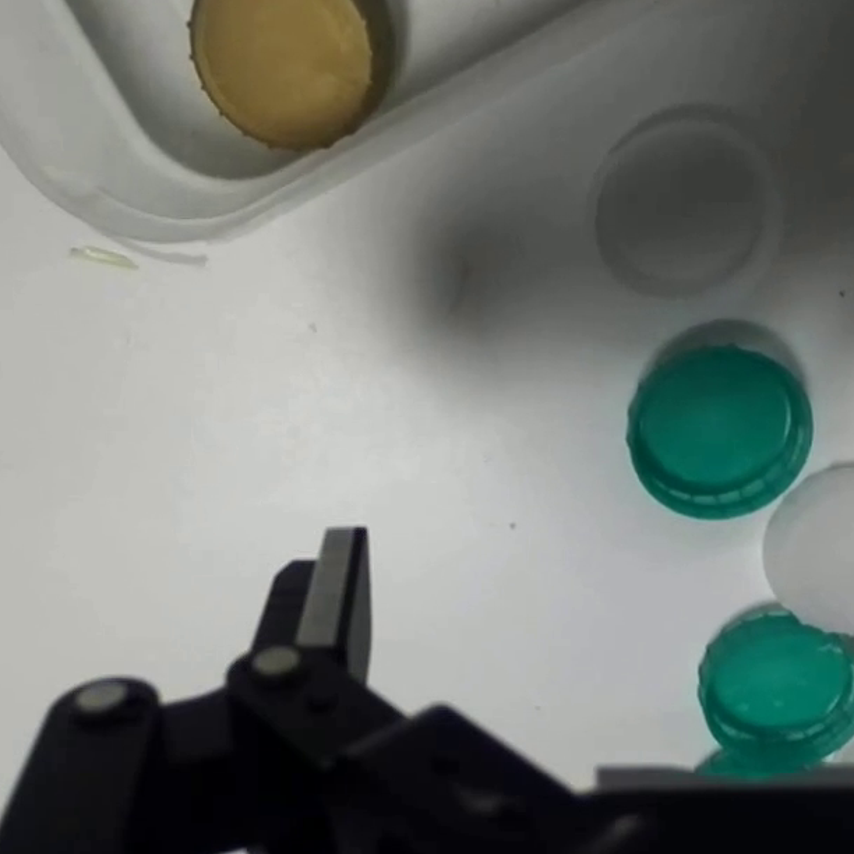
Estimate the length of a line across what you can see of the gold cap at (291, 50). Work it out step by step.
Actual size ≈ 4.0 cm
Edge pixels: (190, 50), (396, 50)
Size in the image = 396 - 190 = 206 px
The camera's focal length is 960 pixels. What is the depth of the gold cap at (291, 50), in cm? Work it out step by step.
Depth = focal length × actual size / size in the image = 960 × 4.0 / 206 = 18.6 cm
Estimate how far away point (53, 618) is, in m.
0.249
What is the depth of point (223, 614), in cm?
24.6
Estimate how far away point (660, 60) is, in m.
0.196
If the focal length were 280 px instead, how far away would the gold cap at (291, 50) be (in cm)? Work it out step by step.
Depth = focal length × actual size / size in the image = 280 × 4.0 / 206 = 5.4 cm
